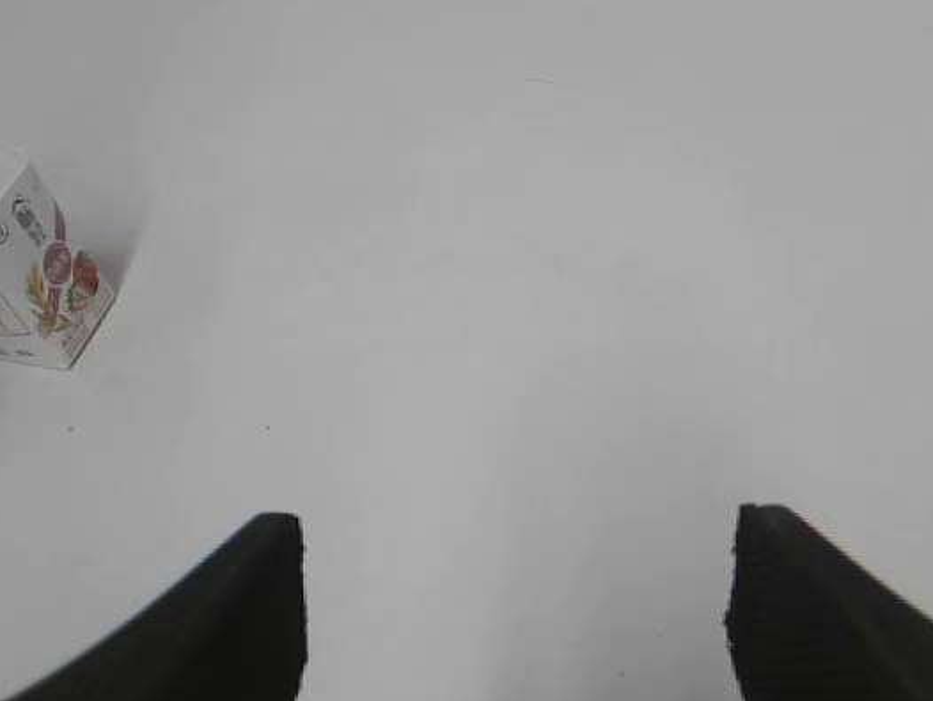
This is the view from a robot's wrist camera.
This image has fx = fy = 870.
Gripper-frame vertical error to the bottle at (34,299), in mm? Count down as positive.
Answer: 57
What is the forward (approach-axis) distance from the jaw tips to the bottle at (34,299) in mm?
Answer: 296
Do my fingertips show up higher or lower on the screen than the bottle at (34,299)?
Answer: lower
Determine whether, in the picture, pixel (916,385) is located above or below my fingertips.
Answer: above
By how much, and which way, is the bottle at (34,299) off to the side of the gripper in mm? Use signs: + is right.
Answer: -221
